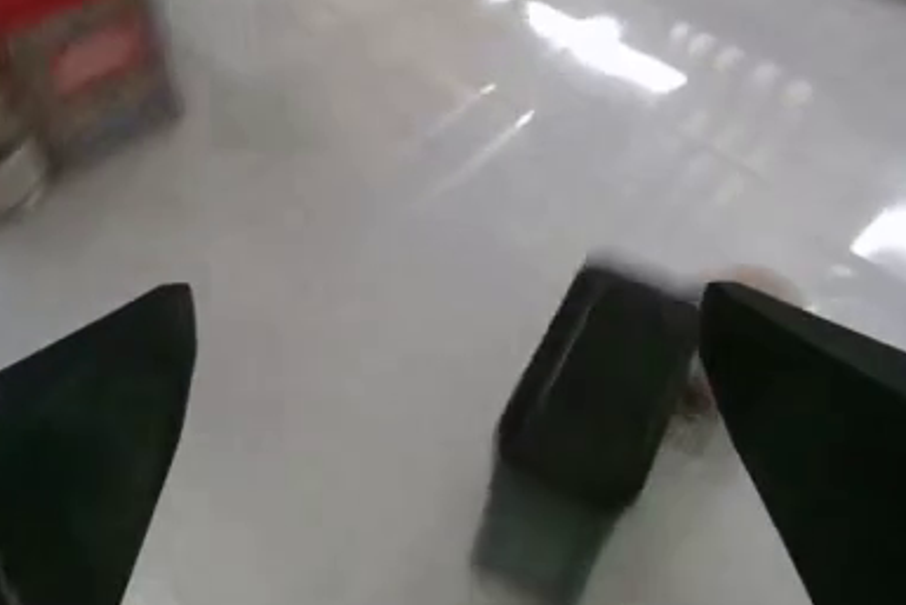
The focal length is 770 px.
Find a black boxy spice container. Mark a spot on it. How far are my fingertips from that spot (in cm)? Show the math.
Where the fingertips would meet: at (465, 326), depth ≈ 10.9 cm
Black boxy spice container: at (589, 399), depth ≈ 17.1 cm
Ahead = object depth − fingertip depth = 17.1 − 10.9 = 6.2 cm
Right of the fingertips ≈ 3.4 cm
Down from the fingertips ≈ 2.7 cm
Total distance = √(ahead² + right² + down²) = √(6.2² + 3.4² + 2.7²) = 7.6 cm
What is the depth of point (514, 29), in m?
0.397
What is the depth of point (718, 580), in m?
0.216
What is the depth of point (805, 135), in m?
0.344
